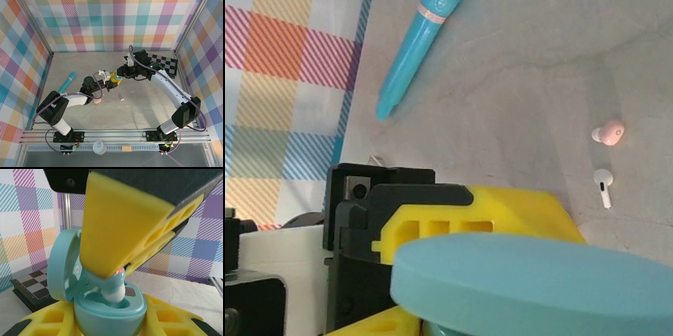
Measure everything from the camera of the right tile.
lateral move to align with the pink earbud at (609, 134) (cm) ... right: 13.1
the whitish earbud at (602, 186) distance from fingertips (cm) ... 27.6
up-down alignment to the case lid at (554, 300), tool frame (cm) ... up: 3.0
